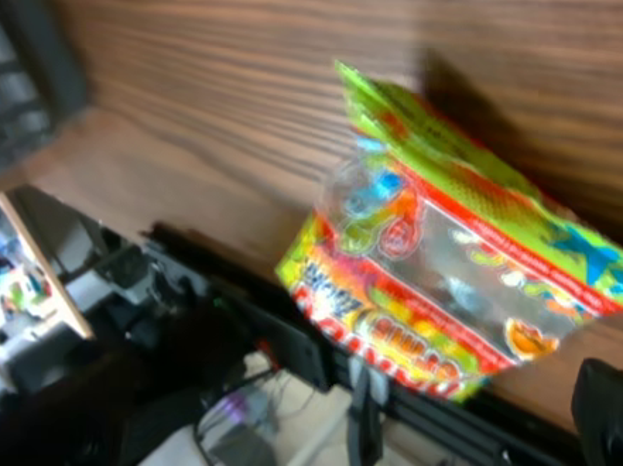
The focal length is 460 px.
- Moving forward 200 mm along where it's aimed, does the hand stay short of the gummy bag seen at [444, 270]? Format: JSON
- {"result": false}
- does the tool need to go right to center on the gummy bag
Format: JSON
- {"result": true}
